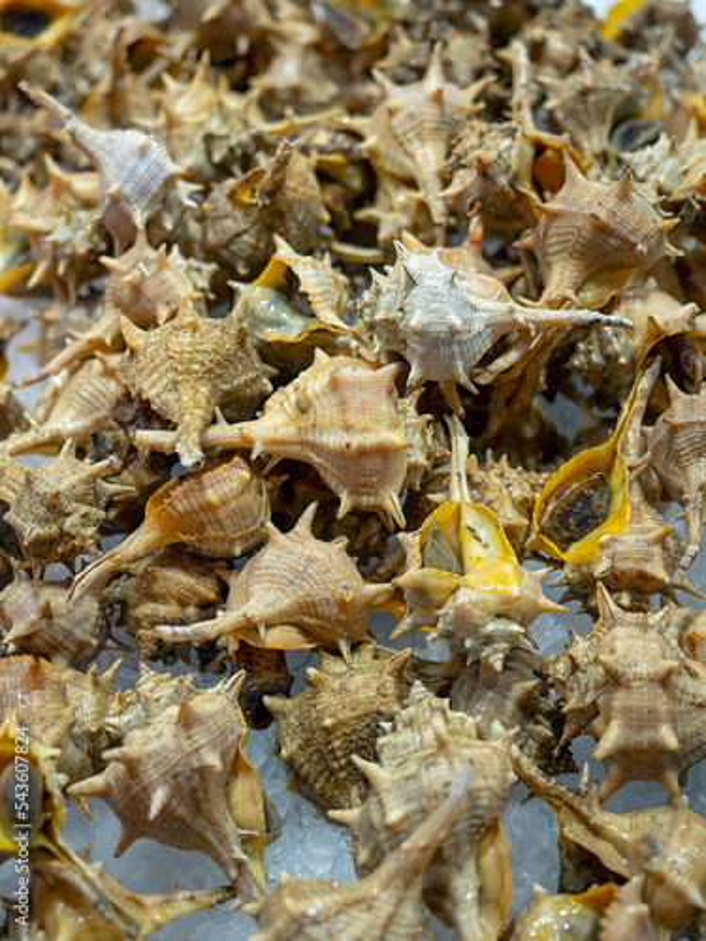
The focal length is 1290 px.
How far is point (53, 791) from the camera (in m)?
0.275
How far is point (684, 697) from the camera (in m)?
0.283
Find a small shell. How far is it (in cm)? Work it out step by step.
Position in the image: (336, 433)
Edge pixels: (140, 433), (430, 445)
Span in the image = sqrt((430 - 140)^2 + (445 - 433)^2) = 290 px
Real span ≈ 7.0 cm
Distance = focal length * real span / span in the image = 1290 * 7.0 / 290 = 31.1 cm
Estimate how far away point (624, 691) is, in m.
0.281
